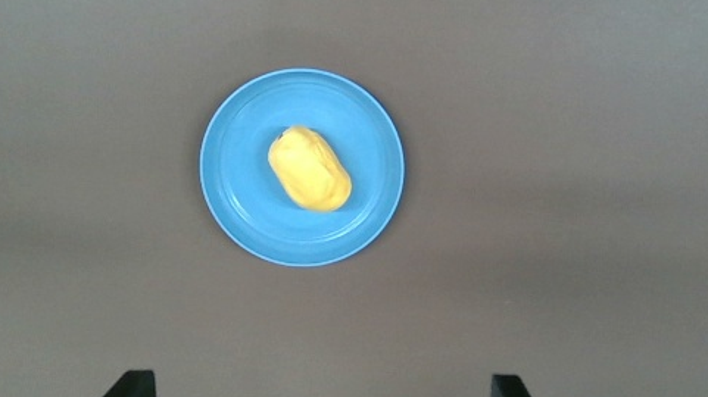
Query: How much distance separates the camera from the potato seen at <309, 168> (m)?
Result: 0.527 m
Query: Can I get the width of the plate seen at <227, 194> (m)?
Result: 0.201 m
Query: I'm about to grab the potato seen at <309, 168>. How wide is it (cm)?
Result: 5.6 cm
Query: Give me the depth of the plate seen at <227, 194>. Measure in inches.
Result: 22.5 in
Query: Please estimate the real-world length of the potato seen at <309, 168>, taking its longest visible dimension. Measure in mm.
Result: 88 mm
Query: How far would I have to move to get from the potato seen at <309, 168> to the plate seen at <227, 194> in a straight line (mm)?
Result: 101 mm
